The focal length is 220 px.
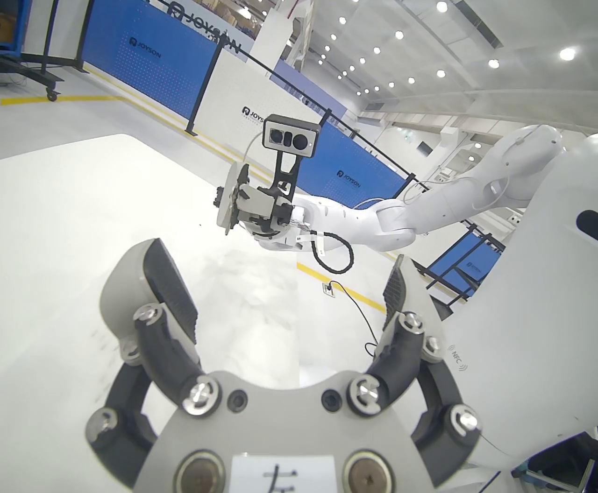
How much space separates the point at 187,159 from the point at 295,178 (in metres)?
2.535

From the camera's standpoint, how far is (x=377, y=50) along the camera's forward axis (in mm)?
4927

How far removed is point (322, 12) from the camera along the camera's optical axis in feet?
15.456

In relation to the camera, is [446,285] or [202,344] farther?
[446,285]

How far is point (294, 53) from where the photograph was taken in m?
5.073

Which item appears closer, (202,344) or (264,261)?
(202,344)

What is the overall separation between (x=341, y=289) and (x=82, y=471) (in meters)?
2.084

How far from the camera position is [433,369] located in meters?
0.077

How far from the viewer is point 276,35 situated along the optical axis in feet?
13.204

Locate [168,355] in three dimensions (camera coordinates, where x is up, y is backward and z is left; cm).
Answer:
(-3.4, -6.8, 3.8)

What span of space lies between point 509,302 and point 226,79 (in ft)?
11.362

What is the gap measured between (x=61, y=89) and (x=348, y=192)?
3.585 meters

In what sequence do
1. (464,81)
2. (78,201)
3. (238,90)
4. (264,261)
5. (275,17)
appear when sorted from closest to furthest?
1. (78,201)
2. (264,261)
3. (238,90)
4. (275,17)
5. (464,81)

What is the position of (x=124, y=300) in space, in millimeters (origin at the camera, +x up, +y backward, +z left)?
(-20, -79, 61)

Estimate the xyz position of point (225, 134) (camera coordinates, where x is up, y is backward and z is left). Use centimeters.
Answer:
(158.2, -307.8, 92.3)

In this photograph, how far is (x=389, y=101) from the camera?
5720 mm

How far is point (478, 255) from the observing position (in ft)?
12.312

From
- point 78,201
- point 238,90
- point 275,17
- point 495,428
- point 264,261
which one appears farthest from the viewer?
point 275,17

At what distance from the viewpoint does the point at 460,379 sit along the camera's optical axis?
29.9 centimetres

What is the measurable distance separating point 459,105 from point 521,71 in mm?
1434

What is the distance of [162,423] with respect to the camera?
8.76 inches

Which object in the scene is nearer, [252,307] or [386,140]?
[252,307]

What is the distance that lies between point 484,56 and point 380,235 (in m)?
5.625
